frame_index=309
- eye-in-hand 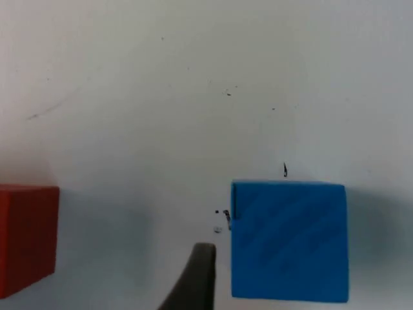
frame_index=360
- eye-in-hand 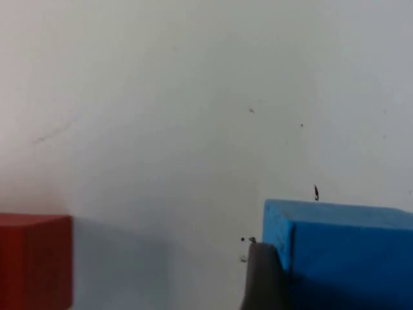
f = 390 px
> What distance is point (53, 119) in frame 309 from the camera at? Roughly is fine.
24 centimetres
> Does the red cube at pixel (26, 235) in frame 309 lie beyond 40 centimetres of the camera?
no
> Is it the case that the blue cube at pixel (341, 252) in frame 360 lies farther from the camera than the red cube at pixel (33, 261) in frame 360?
no
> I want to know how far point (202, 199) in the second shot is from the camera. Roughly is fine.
22 centimetres
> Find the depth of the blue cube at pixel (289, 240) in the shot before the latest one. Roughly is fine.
17 centimetres
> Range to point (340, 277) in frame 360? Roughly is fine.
10 centimetres
